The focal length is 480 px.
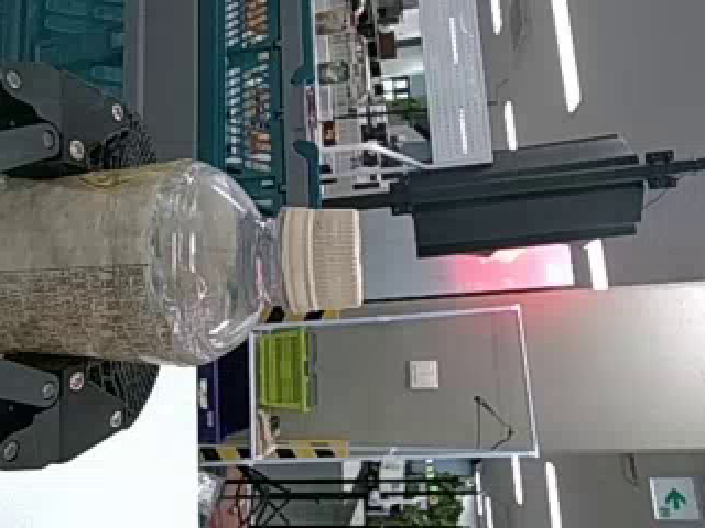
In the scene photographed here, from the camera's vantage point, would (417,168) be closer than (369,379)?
Yes

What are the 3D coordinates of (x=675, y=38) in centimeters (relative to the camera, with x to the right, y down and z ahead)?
(189.3, -132.8, 287.2)

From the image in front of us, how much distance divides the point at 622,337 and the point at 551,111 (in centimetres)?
319.5

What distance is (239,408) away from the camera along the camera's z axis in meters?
1.997

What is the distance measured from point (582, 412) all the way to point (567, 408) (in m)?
0.062

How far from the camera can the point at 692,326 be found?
208.9 centimetres

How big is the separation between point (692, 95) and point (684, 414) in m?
1.772

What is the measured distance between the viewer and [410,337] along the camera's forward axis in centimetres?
225.3

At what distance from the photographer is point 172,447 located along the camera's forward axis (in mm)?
681

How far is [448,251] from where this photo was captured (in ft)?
5.419

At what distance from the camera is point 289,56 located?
59.3 centimetres

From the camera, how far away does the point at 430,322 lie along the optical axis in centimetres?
225.3

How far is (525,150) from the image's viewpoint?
5.358 ft

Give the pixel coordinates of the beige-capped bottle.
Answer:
(210,265)

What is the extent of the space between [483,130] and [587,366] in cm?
117.6

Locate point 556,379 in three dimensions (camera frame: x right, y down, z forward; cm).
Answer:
(88.7, 50.7, 212.9)

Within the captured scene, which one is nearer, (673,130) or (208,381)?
(208,381)

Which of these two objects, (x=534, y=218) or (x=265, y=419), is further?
(x=265, y=419)
